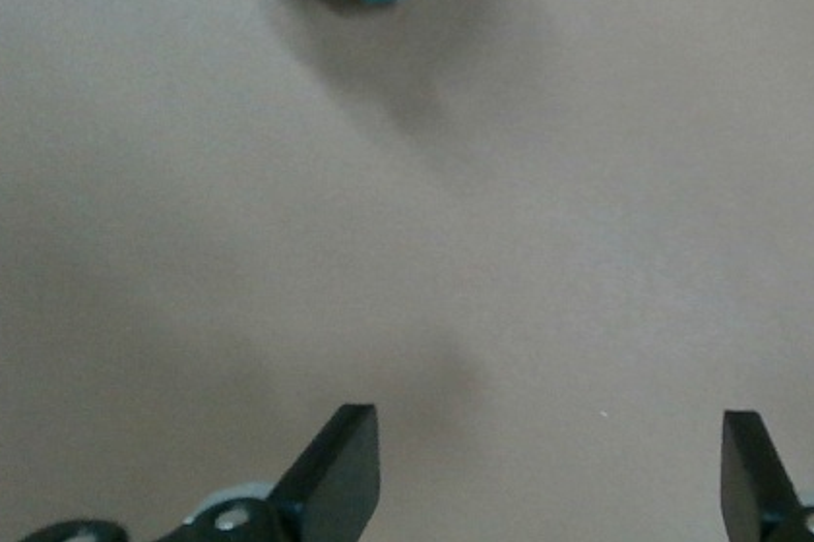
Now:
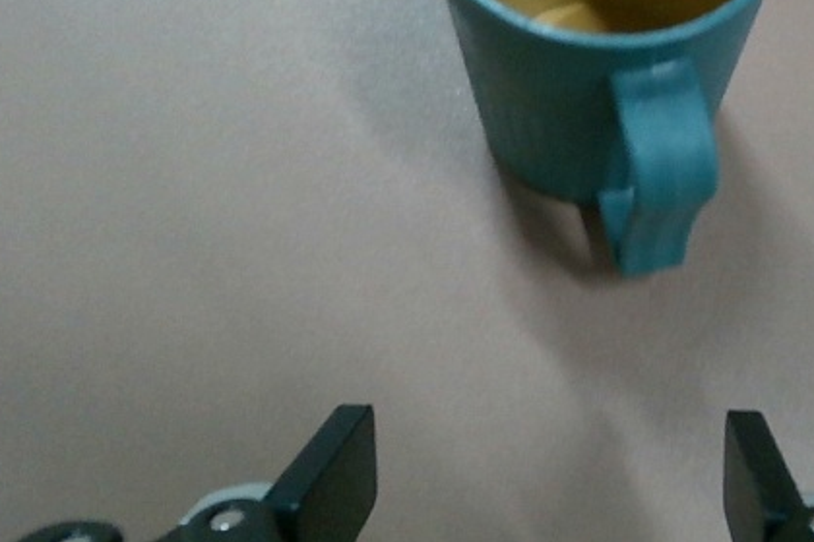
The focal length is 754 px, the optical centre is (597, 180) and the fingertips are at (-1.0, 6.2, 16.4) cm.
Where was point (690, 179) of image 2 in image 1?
out of view
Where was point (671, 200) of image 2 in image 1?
out of view
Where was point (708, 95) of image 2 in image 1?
out of view
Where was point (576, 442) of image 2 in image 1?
[341, 145]
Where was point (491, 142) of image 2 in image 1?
out of view
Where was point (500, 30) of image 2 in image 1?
out of view
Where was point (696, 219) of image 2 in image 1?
out of view
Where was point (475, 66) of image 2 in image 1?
out of view
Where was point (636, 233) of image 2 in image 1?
out of view
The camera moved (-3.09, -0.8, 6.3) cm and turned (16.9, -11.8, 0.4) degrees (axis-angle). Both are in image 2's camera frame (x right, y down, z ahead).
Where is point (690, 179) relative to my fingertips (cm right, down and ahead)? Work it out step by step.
In image 1: out of view, so can't triangulate
Depth ≈ 15.4 cm
Right of the camera = (x - centre x) × depth / focal length = (690 - 597) × 15.4 / 754 = 1.9 cm
Down from the camera = (y - centre y) × depth / focal length = (179 - 180) × 15.4 / 754 = 0.0 cm
From the fingertips = (right, down, depth) - fingertips = (1.9, 0.0, 15.4) - (-1.0, 6.2, 16.4) = (2.9, -6.2, -1.0) cm
Between the fingers? no
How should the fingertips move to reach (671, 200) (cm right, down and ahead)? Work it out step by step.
In image 1: out of view, so can't triangulate
Depth ≈ 15.6 cm
Right of the camera = (x - centre x) × depth / focal length = (671 - 597) × 15.6 / 754 = 1.5 cm
Down from the camera = (y - centre y) × depth / focal length = (200 - 180) × 15.6 / 754 = 0.4 cm
From the fingertips = (right, down, depth) - fingertips = (1.5, 0.4, 15.6) - (-1.0, 6.2, 16.4) = (2.5, -5.8, -0.8) cm
Between the fingers? no
